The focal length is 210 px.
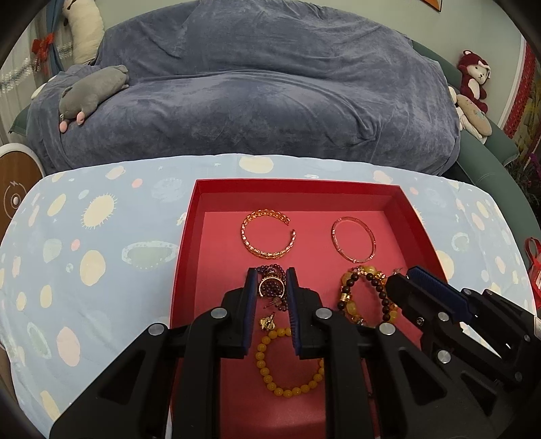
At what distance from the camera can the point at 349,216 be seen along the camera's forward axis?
9.74 inches

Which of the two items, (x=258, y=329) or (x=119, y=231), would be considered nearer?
(x=258, y=329)

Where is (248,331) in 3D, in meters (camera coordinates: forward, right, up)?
(0.074, -0.009, -0.045)

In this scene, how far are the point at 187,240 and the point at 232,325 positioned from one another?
0.354 ft

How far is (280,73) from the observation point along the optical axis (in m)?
0.805

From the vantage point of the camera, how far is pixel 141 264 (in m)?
0.186

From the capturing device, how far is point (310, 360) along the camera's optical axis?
0.474 feet

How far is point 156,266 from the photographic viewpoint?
0.615 feet

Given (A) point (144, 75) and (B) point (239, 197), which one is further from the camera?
(A) point (144, 75)

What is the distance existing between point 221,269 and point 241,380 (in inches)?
4.18

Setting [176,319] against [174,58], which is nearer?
[176,319]

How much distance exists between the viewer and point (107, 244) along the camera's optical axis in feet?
0.638

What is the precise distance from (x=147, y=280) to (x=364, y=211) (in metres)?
0.269

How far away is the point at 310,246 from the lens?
0.715ft

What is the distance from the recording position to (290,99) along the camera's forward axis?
63.4 cm

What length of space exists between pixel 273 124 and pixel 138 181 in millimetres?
512

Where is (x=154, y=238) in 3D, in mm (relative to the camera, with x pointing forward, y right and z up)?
(208, -132, -22)

